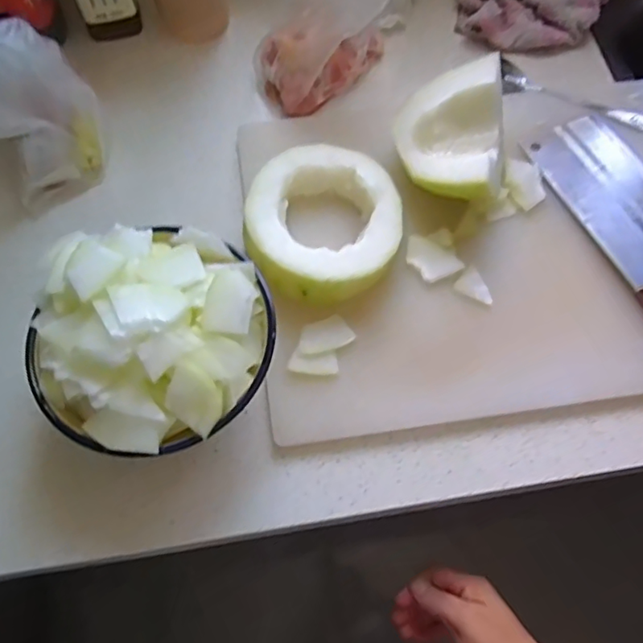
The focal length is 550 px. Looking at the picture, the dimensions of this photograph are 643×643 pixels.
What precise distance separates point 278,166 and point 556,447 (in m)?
0.330

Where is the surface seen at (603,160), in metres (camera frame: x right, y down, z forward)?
(0.272, -0.154, 0.535)

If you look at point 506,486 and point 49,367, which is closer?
point 49,367

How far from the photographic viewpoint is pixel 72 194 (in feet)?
1.739

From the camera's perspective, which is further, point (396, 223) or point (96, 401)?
point (396, 223)

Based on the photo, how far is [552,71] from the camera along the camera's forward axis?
0.607m

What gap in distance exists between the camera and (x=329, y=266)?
44.4 cm

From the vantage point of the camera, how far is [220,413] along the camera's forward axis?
1.210ft

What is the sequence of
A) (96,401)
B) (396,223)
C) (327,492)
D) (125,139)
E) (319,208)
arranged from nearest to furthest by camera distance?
(96,401) → (327,492) → (396,223) → (319,208) → (125,139)

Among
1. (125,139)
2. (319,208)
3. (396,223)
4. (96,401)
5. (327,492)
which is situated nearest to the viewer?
(96,401)

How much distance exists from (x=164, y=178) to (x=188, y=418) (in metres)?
0.283

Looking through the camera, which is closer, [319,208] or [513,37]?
[319,208]

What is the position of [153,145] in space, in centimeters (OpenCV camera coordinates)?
(-17.0, -17.7, 56.5)

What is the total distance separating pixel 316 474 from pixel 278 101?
0.379 meters

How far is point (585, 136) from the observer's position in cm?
54.9

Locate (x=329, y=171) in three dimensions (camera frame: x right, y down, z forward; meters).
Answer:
(0.008, -0.134, 0.501)

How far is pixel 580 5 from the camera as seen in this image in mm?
616

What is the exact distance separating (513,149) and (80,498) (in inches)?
19.70

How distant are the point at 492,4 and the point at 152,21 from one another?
0.372 metres

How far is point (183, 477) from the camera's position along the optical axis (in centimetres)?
42.9

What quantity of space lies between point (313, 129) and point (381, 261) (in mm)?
186

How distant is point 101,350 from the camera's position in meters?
0.356

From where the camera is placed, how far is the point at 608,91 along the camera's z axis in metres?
0.599
